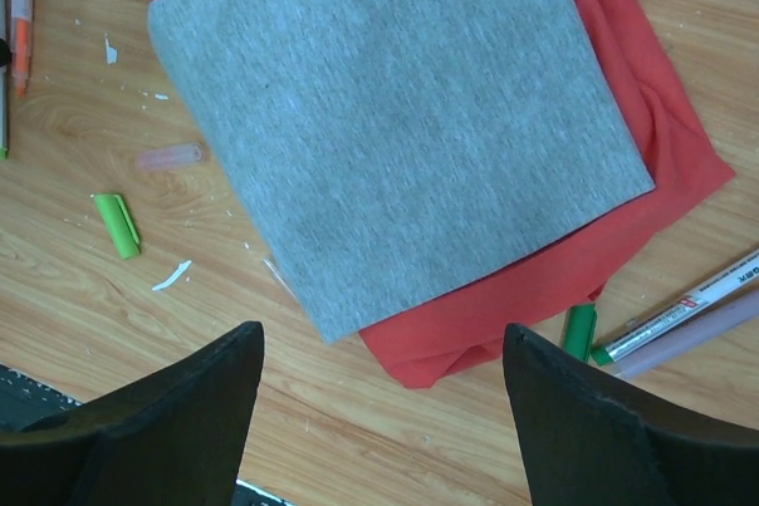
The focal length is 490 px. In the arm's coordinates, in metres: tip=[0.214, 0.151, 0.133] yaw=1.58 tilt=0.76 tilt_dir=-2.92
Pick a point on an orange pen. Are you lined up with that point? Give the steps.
Orange pen: at (19, 15)
Going straight down, the gripper lands at: (408, 287)
Error right in the image ≈ -0.239 m
Error up in the image ≈ 0.151 m
Image right, in the arm's axes = (cos(yaw), sin(yaw)) = (cos(1.58), sin(1.58)) = (-0.009, 1.000)
Image up, in the arm's axes = (-sin(yaw), cos(yaw)) = (-1.000, -0.009)
Move = error right × image right + error up × image up = -0.239 × (-0.009, 1.000) + 0.151 × (-1.000, -0.009) = (-0.149, -0.240) m
New position = tip + move = (0.214, 0.151) + (-0.149, -0.240) = (0.065, -0.089) m
Distance to move = √((-0.149)² + (-0.240)²) = 0.282 m
Lined up (within 0.02 m)? 0.282 ≥ 0.02, so no
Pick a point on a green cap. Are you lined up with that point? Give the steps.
Green cap: at (111, 206)
Going straight down, the gripper lands at: (408, 287)
Error right in the image ≈ -0.186 m
Error up in the image ≈ 0.039 m
Image right, in the arm's axes = (cos(yaw), sin(yaw)) = (cos(1.58), sin(1.58)) = (-0.009, 1.000)
Image up, in the arm's axes = (-sin(yaw), cos(yaw)) = (-1.000, -0.009)
Move = error right × image right + error up × image up = -0.186 × (-0.009, 1.000) + 0.039 × (-1.000, -0.009) = (-0.037, -0.186) m
New position = tip + move = (0.214, 0.151) + (-0.037, -0.186) = (0.177, -0.035) m
Distance to move = √((-0.037)² + (-0.186)²) = 0.190 m
Lined up (within 0.02 m)? 0.190 ≥ 0.02, so no
